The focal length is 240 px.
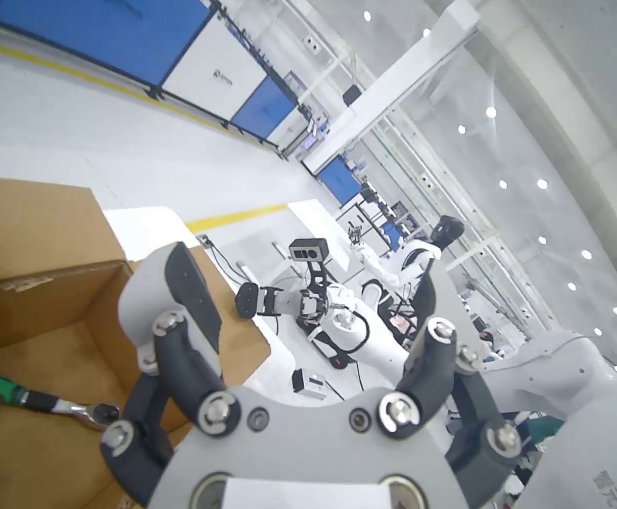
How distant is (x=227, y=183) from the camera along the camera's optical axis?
8.941 feet

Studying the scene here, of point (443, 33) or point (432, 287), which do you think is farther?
point (443, 33)

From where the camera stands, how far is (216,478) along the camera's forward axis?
5.0 cm

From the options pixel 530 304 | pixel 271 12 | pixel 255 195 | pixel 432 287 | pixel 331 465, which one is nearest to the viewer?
pixel 331 465

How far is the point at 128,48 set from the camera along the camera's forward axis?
1.987 m

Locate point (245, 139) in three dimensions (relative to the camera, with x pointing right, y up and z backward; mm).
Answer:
(-1161, 2133, -4397)

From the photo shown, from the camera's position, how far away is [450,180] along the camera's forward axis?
5439 millimetres

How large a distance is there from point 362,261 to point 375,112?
4194 millimetres

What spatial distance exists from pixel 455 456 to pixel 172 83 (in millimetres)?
3575

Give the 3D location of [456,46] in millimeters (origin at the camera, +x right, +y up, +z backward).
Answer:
(2438, 3455, -3661)

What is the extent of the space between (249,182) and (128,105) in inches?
58.98

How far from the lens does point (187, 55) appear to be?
2409mm

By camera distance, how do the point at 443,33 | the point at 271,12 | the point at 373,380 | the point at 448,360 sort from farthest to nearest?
the point at 271,12 > the point at 443,33 > the point at 373,380 > the point at 448,360

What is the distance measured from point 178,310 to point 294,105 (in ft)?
17.206

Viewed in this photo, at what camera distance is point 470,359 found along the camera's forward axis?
7.8cm

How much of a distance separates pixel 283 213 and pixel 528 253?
5686 millimetres

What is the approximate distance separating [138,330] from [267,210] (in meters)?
3.145

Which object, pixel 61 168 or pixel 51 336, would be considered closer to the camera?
pixel 51 336

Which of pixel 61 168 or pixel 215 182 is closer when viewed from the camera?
pixel 61 168

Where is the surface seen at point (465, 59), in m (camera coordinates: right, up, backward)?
(2.979, 3.711, -4.217)

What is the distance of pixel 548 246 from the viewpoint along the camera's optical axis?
5024 millimetres

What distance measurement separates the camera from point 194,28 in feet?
7.238

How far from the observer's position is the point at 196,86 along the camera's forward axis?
9.238ft
